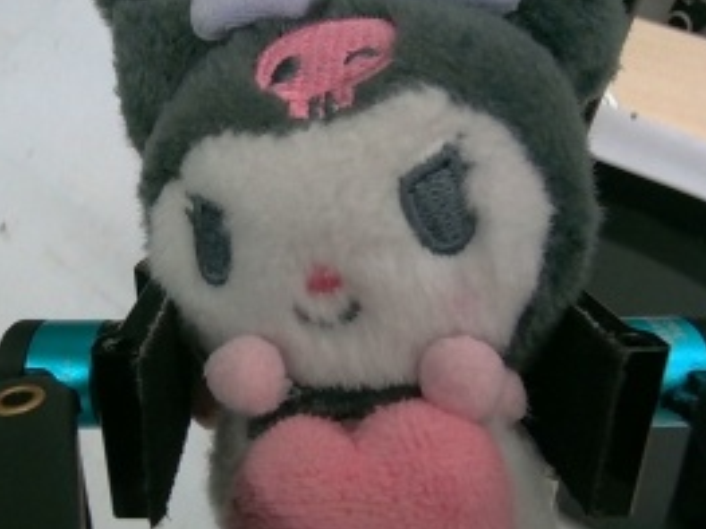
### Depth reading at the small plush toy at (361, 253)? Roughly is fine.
Around 0.07 m.

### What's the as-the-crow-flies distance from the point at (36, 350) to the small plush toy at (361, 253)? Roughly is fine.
Roughly 0.05 m in a straight line.

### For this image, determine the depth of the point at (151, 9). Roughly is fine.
Roughly 0.08 m.

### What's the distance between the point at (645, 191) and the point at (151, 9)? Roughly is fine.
Around 0.27 m, point to point.

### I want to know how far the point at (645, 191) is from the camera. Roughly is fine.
Roughly 0.29 m from the viewpoint.

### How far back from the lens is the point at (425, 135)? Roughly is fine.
0.07 m, roughly.

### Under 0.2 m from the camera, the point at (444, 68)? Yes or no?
yes

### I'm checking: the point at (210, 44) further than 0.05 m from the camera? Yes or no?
yes

